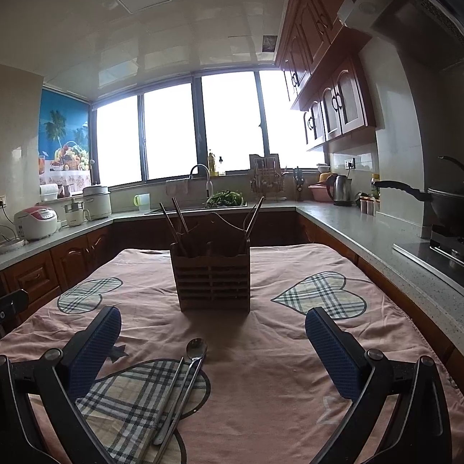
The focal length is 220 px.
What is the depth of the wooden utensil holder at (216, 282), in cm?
41.7
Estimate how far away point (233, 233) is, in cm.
44.8
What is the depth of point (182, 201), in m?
2.14
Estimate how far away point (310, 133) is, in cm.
164.1
